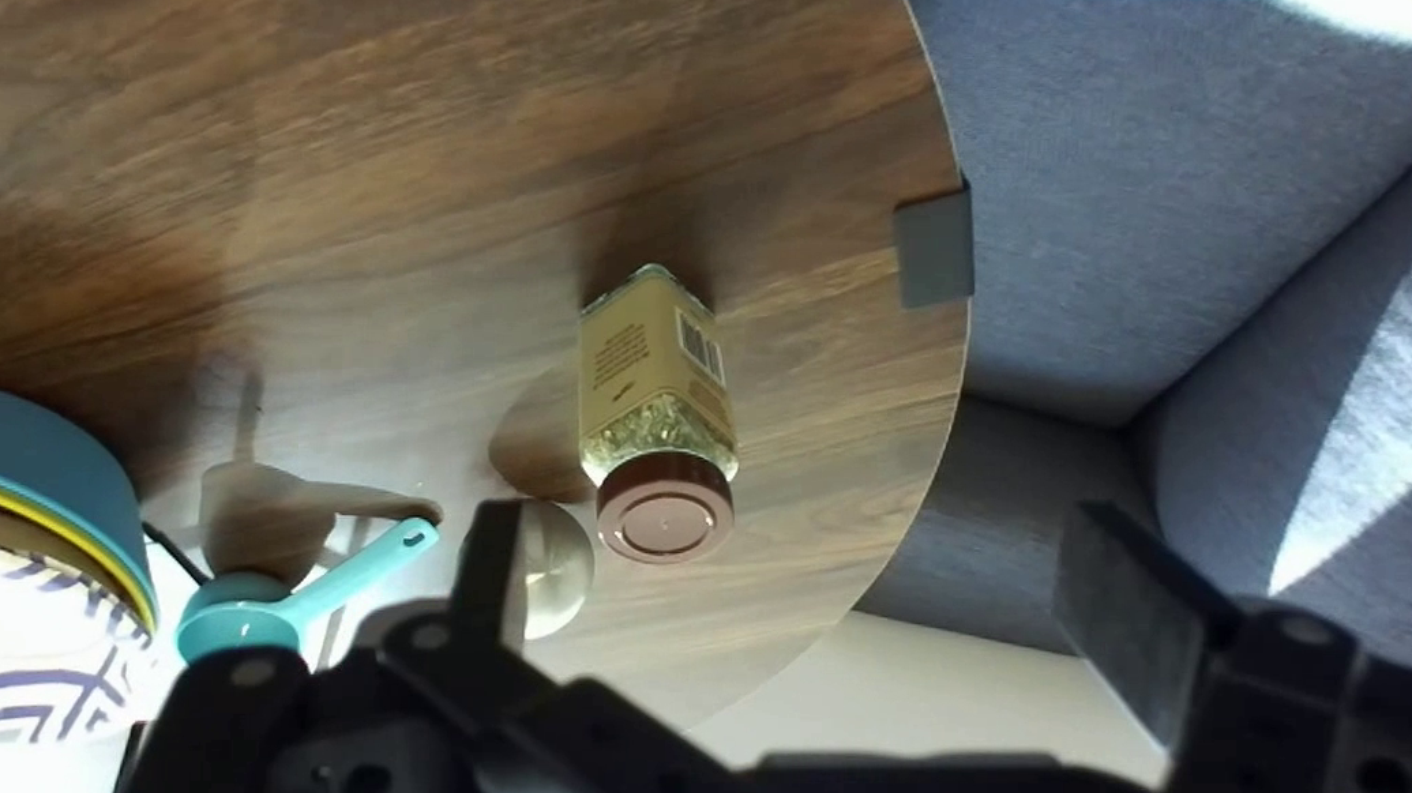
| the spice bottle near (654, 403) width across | 5.2 cm |
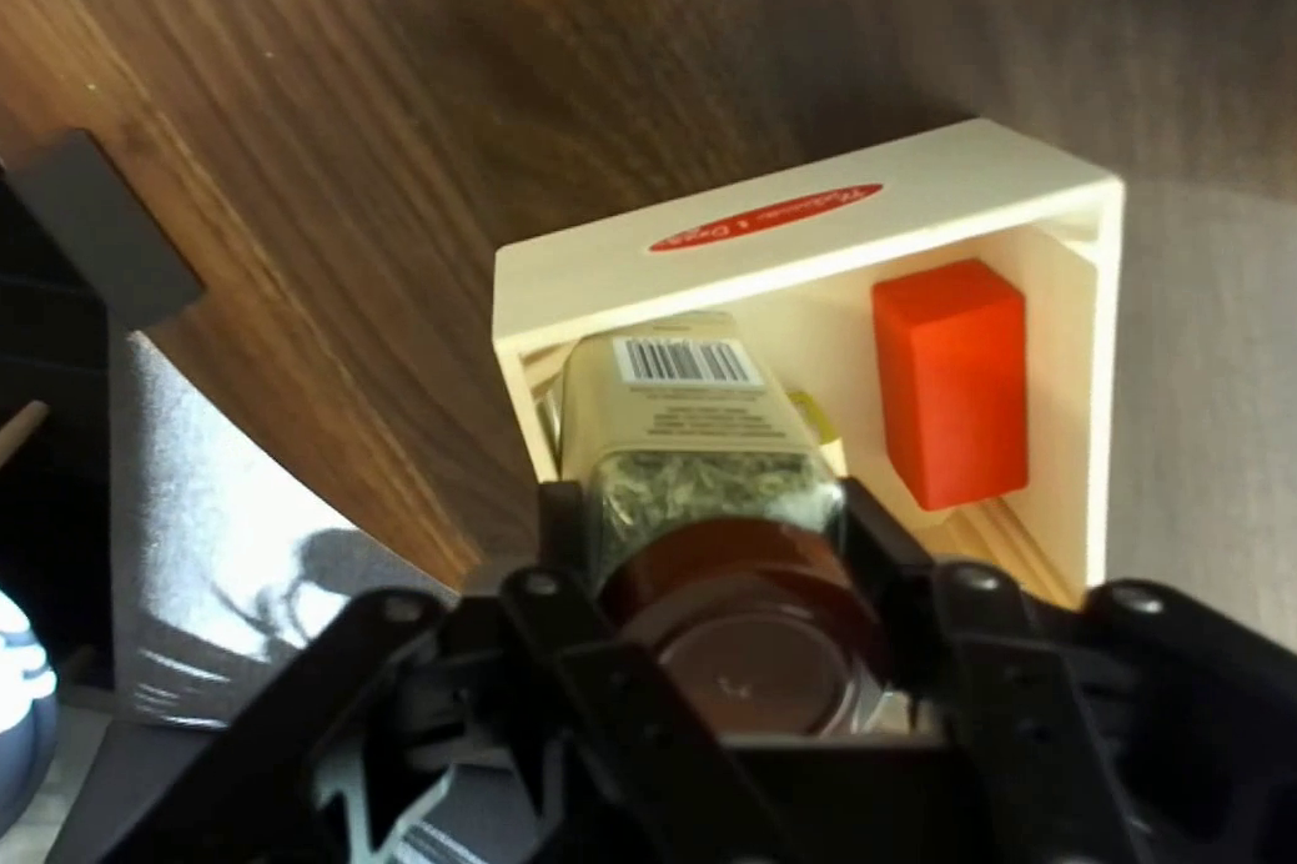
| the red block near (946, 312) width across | 3.5 cm |
